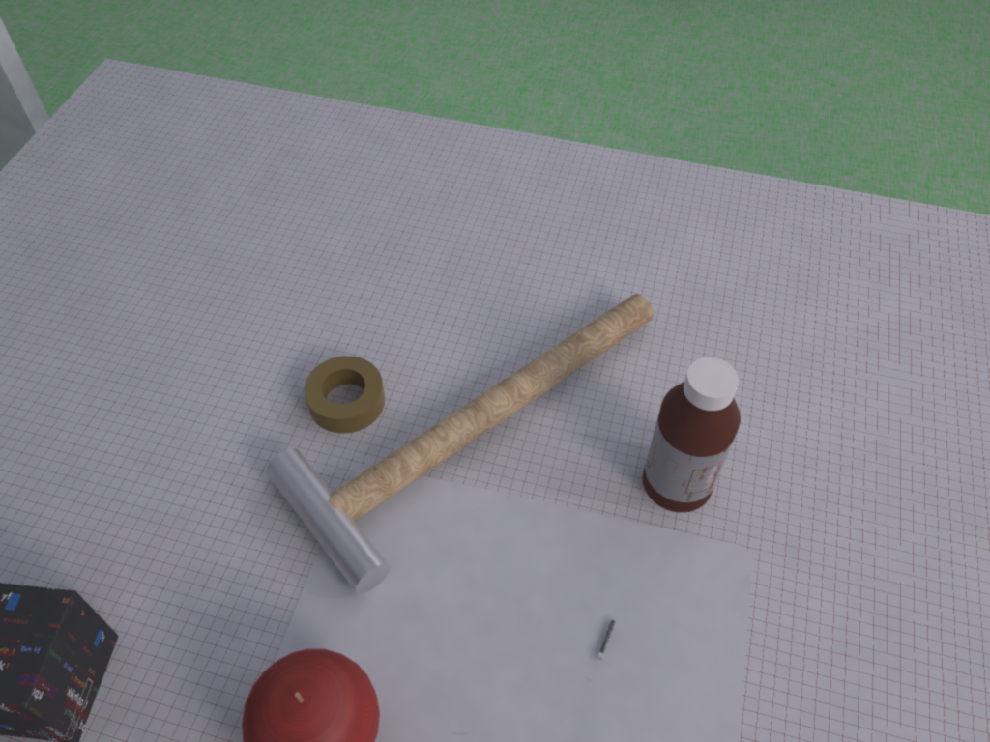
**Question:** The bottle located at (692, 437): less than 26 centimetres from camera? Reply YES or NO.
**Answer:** NO

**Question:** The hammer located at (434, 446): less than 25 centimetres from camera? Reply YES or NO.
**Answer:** NO

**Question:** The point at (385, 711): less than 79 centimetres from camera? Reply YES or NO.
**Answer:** YES

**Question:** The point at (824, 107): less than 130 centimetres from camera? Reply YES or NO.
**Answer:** NO

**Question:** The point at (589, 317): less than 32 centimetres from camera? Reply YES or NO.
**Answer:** NO

